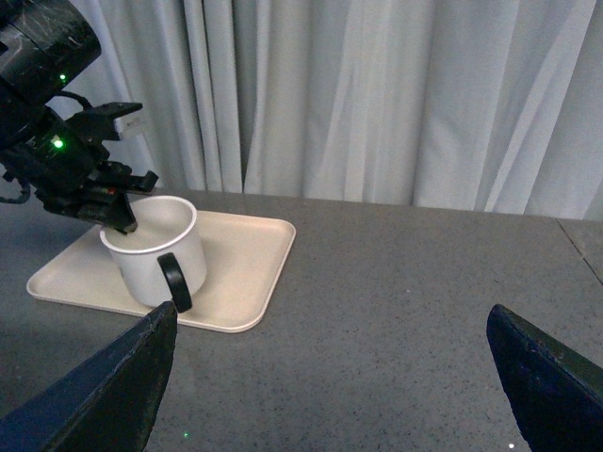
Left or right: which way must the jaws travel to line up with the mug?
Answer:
left
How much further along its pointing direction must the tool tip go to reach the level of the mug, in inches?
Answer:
9.0in
